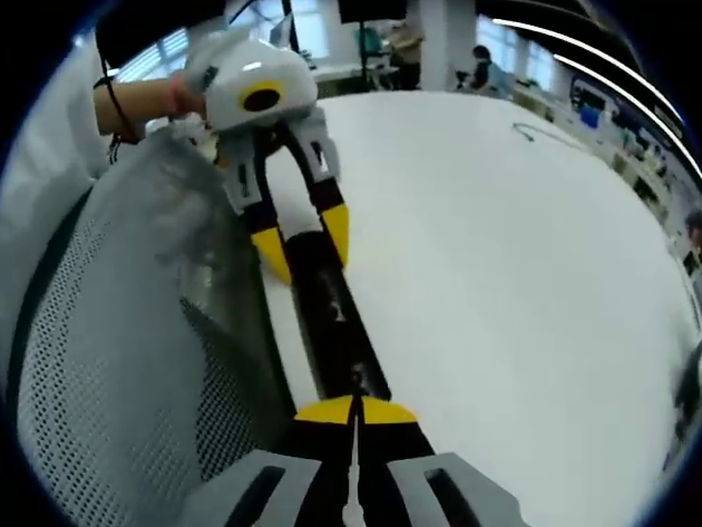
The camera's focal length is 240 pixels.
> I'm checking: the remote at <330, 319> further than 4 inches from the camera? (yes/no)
yes
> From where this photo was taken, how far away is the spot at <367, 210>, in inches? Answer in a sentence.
The spot at <367, 210> lies at roughly 9.4 inches from the camera.
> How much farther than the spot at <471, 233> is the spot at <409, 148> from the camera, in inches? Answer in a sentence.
From the camera, the spot at <409, 148> is more distant than the spot at <471, 233> by 4.8 inches.
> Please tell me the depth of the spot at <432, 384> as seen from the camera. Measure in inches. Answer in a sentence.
Along the camera's viewing axis, the spot at <432, 384> is 5.1 inches out.
